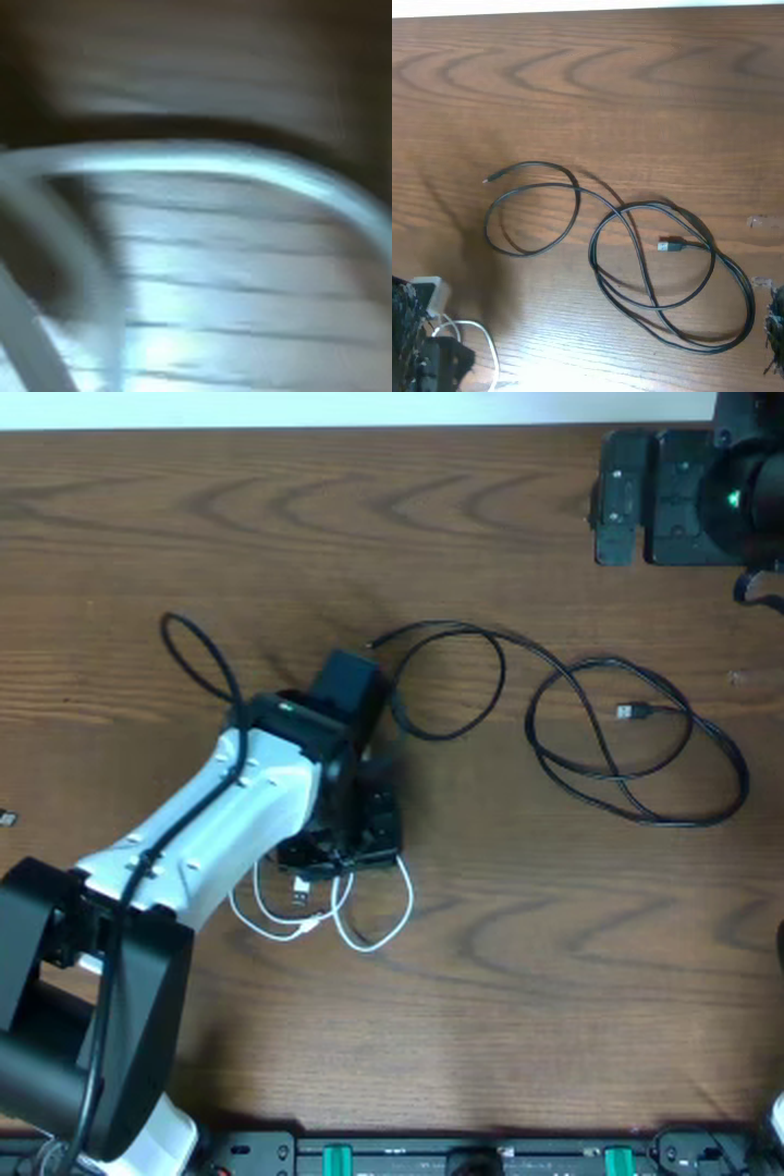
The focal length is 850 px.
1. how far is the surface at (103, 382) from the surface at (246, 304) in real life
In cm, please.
2.2 centimetres
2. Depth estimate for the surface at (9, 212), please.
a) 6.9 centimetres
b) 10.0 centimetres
b)
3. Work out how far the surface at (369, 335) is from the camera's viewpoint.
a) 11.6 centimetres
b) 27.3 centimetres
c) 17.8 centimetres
a)
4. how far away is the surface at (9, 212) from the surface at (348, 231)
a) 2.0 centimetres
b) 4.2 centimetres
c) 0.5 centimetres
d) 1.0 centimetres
b)
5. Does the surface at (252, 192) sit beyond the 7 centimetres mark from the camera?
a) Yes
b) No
a)
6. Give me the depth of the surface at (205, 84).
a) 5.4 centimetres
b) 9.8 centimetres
b)
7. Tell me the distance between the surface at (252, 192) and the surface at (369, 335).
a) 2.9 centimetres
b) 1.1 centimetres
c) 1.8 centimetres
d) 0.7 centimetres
a)
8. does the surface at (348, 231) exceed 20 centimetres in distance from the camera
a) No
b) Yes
a)
